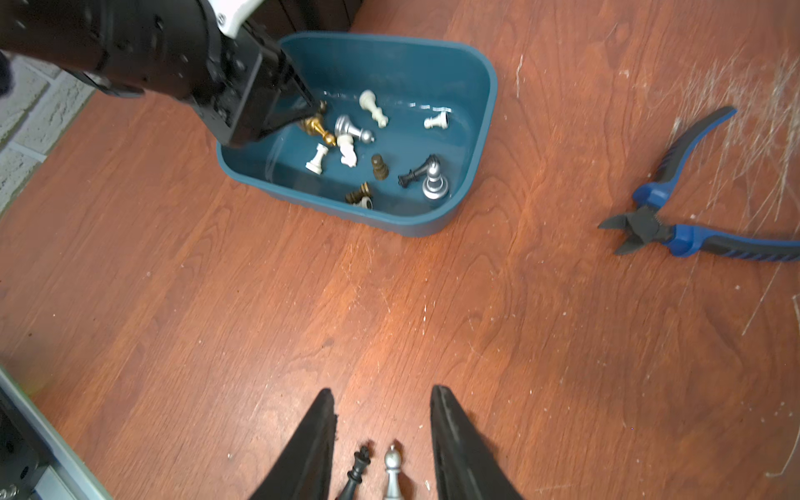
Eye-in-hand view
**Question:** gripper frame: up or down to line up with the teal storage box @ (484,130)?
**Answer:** up

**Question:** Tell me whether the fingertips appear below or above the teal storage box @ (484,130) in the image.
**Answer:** below

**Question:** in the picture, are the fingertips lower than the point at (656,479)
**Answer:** no

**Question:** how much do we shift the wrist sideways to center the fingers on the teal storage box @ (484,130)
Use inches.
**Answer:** 2.8 in right

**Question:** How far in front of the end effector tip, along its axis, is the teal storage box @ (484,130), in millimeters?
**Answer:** ~162 mm

